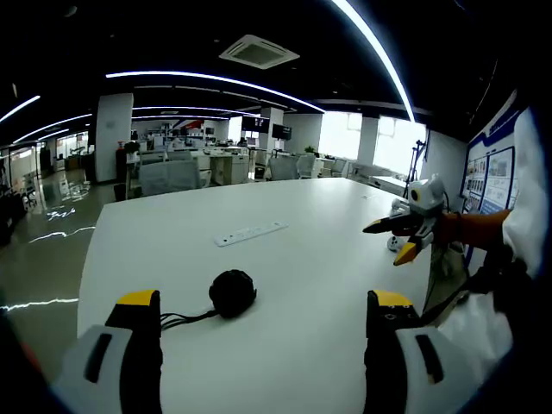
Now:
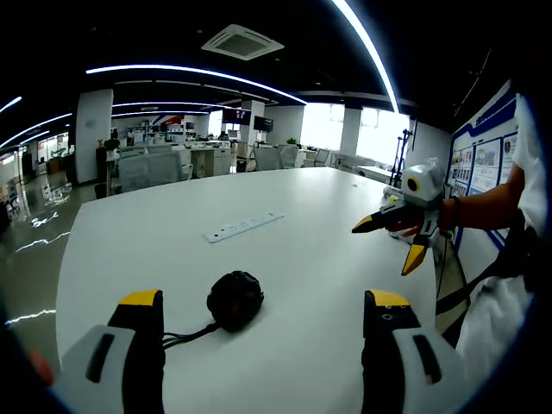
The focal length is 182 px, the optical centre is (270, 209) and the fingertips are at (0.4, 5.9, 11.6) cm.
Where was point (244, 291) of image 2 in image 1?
[240, 286]
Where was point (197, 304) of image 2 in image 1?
[201, 294]
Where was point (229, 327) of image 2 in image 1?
[226, 315]
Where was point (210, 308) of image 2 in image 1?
[211, 297]
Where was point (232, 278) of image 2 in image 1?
[229, 274]
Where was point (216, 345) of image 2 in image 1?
[215, 328]
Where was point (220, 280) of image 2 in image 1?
[220, 275]
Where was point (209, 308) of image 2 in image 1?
[210, 297]
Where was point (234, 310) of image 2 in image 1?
[230, 300]
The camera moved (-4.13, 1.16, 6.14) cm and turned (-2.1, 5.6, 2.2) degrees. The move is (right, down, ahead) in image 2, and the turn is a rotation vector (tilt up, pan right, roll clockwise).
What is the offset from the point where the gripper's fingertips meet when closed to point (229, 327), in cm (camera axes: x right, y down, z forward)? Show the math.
Same point in image 1: (226, 315)
Lens distortion: noticeable, but triangulation still works here
Corrected for the turn = (226, 315) rotated by (2.1, -5.6, -2.2) degrees = (212, 311)
Parallax in x = 212 − 229 = -17 px
Pixels from centre = 212 − 270 = -58 px
Depth = (focal length × move right − pixels from centre × move ahead) / parallax = (182 × (-4.13) − (-58) × 6.14) / (-17) = (-751.66 − (-356.12)) / (-17) = -395.54 / (-17) = 23.3 cm
Right of the camera ≈ -6.3 cm
Down from the camera ≈ 18.2 cm
From the fingertips = (right, down, depth) − fingertips = (-6.3, 18.2, 23.3) − (0.4, 5.9, 11.6) = (-6.7, 12.3, 11.7) cm
Between the fingers? no
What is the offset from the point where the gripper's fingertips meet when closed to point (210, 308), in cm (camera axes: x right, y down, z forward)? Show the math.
Same point in image 1: (211, 297)
Lens distortion: too large to triangulate
Depth ≈ 22.4 cm
Right of the camera ≈ -8.7 cm
Down from the camera ≈ 14.3 cm
From the fingertips = (right, down, depth) − fingertips = (-8.7, 14.3, 22.4) − (0.4, 5.9, 11.6) = (-9.1, 8.4, 10.8) cm
Between the fingers? no
